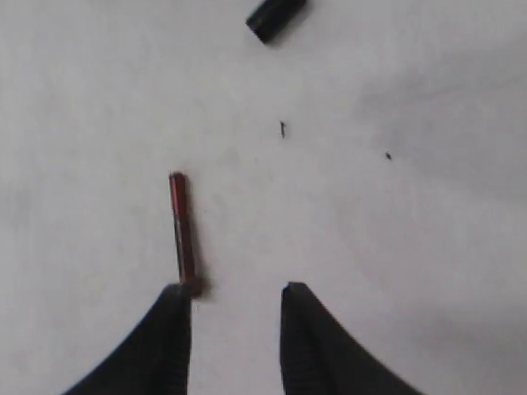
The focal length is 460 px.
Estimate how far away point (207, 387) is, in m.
0.25
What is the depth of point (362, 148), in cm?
22.7
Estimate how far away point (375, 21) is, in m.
0.23
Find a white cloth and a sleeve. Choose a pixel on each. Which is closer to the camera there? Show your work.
White cloth: pixel (42, 110), depth: about 31.8 cm
Sleeve: pixel (275, 9), depth: about 24.5 cm
Depths: 24.5 < 31.8
Answer: sleeve
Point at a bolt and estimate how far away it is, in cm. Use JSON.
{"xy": [182, 227], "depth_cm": 26.0}
